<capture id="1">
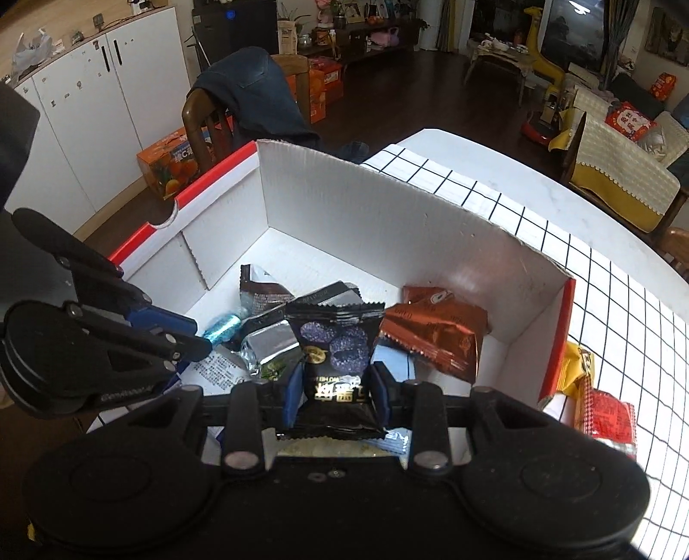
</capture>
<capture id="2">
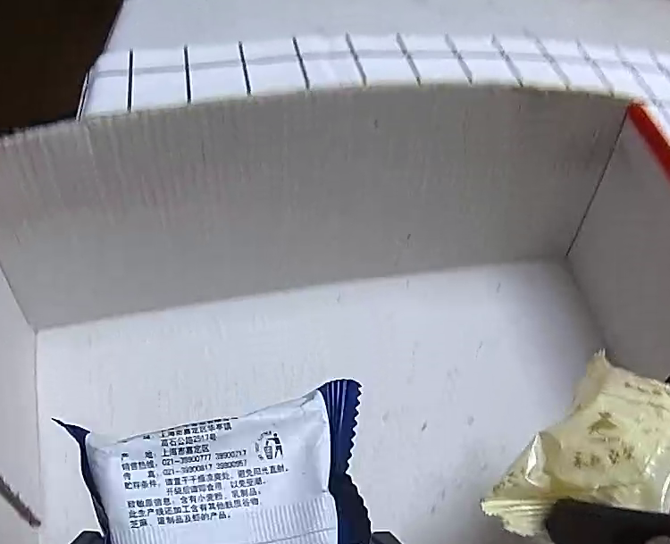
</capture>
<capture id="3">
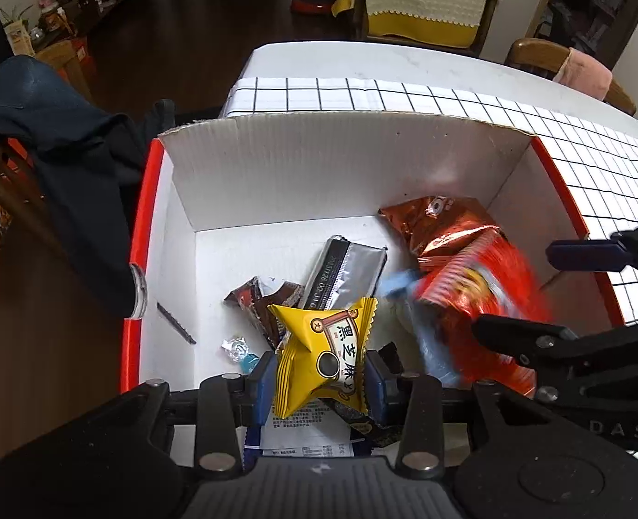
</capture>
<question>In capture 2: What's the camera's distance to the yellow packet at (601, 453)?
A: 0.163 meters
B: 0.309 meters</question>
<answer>A</answer>
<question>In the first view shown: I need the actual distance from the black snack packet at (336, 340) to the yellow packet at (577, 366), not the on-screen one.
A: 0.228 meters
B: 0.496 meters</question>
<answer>A</answer>
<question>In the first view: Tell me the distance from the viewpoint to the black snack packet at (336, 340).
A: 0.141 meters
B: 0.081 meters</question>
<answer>A</answer>
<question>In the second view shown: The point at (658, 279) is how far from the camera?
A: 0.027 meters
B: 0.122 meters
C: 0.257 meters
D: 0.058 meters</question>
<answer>C</answer>
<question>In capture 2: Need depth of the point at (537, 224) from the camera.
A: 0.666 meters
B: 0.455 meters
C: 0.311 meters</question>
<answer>C</answer>
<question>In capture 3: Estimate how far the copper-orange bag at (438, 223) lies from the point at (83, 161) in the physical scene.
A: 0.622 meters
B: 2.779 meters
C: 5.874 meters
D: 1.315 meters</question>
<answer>A</answer>
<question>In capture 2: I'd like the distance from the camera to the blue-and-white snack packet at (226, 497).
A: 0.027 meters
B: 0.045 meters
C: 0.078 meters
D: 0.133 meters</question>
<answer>D</answer>
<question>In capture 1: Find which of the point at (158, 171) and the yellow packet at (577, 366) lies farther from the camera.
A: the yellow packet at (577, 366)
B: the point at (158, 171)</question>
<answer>B</answer>
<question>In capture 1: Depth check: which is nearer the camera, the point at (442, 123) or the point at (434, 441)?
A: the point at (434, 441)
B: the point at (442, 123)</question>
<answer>A</answer>
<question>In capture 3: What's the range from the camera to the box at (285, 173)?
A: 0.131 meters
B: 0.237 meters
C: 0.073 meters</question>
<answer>B</answer>
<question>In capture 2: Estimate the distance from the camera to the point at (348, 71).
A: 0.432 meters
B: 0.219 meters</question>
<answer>A</answer>
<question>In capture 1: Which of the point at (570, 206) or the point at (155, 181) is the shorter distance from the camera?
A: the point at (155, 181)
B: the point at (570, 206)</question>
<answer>B</answer>
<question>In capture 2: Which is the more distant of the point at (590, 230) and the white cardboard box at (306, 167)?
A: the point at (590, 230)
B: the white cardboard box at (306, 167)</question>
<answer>A</answer>
